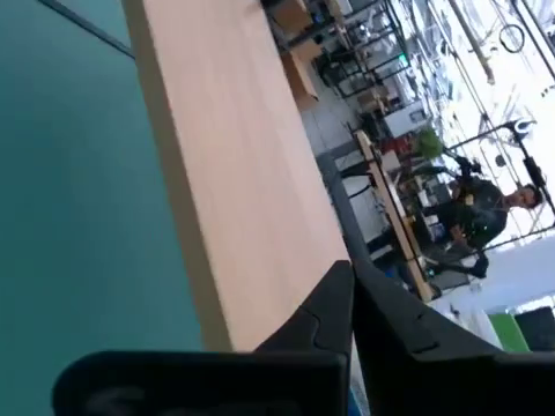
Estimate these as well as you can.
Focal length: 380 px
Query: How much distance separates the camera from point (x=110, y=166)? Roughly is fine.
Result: Around 0.3 metres.
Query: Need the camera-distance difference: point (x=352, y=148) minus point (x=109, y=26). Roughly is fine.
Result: Around 2.2 metres.
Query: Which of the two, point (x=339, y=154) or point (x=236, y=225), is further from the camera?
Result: Point (x=339, y=154).
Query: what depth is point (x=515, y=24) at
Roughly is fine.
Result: Around 3.3 metres.
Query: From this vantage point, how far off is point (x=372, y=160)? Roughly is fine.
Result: Around 2.4 metres.
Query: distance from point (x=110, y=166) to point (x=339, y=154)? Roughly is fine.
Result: Around 2.5 metres.
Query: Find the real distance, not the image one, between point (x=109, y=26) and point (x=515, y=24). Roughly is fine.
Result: Around 4.0 metres.
